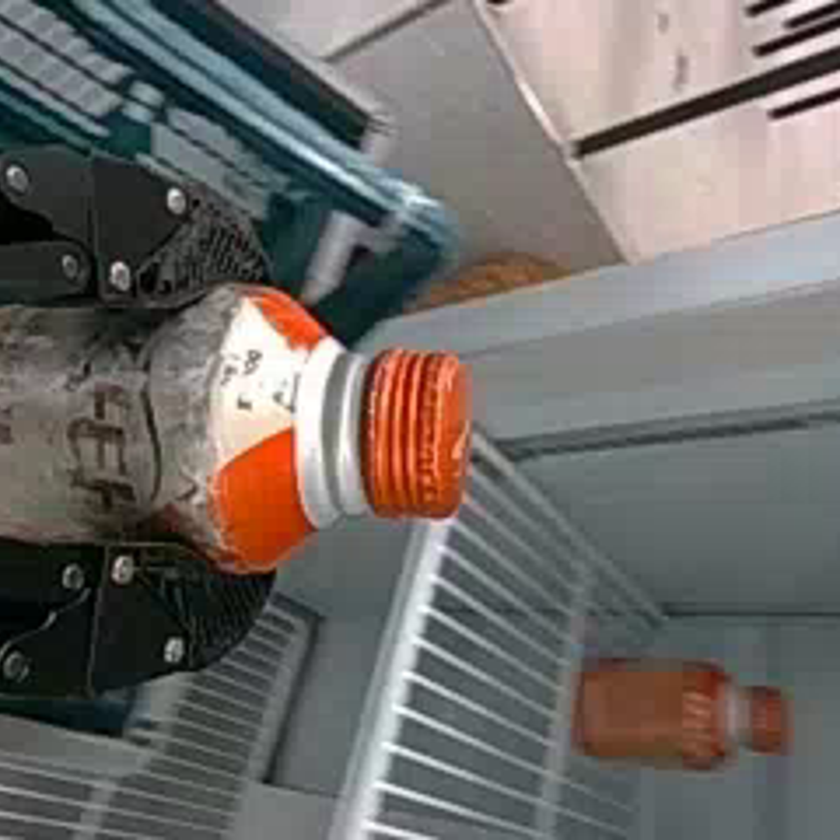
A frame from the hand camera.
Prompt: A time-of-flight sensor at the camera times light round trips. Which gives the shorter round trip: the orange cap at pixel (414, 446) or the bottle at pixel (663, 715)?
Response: the orange cap

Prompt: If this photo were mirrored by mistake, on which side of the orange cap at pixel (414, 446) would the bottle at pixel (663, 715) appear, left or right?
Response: left

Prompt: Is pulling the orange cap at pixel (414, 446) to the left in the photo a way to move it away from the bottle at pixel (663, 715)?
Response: yes

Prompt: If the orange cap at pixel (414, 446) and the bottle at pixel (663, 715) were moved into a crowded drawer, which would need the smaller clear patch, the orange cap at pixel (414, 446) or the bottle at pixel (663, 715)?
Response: the orange cap

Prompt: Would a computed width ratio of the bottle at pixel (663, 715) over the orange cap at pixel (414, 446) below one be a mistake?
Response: yes

